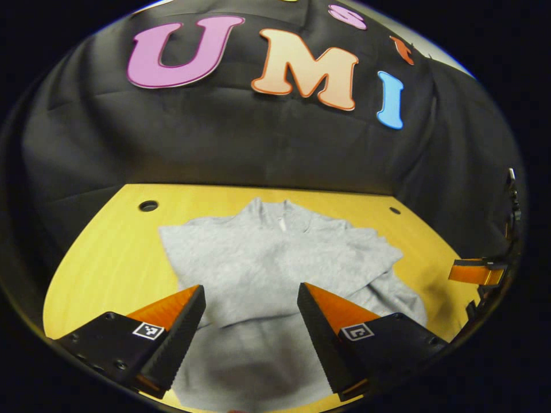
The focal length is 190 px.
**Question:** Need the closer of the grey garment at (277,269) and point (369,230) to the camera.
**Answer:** The grey garment at (277,269) is closest.

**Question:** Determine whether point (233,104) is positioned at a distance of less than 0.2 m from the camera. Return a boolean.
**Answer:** False

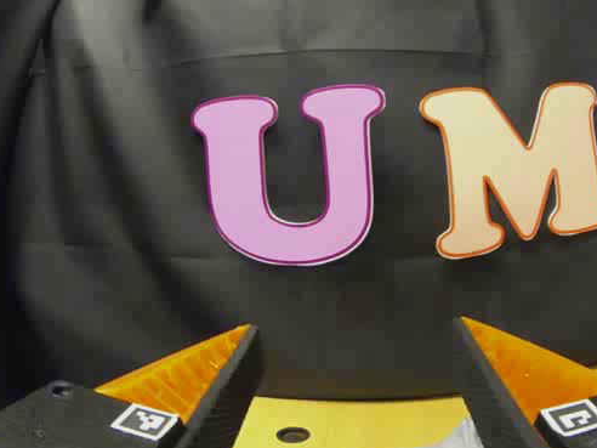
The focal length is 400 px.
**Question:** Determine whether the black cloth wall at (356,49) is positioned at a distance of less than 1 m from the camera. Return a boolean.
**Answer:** True

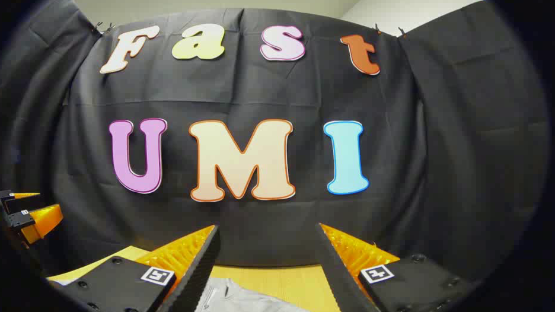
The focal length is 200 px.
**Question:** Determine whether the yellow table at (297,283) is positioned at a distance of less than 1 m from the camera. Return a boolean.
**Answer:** True

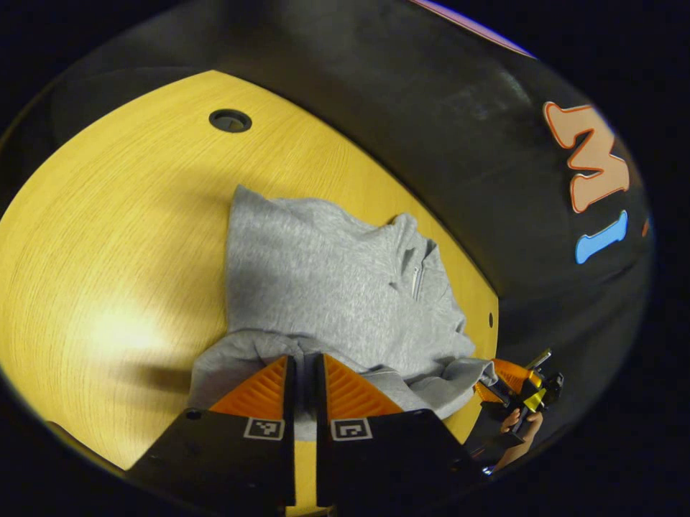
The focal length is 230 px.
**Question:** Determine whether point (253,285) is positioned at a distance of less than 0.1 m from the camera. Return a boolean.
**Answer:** False

